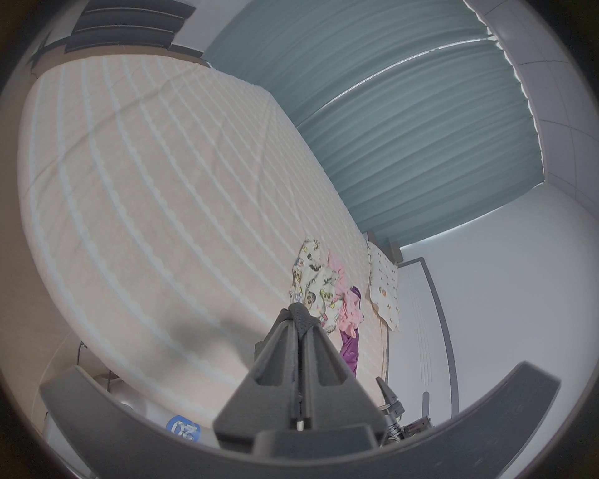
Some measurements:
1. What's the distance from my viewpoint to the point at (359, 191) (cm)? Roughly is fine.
156
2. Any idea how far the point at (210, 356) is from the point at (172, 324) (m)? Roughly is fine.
0.09
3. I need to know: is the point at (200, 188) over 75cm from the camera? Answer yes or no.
No
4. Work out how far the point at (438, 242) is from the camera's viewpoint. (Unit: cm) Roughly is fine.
138
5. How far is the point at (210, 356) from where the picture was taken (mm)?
227
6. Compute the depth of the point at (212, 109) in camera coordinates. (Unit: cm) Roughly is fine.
44
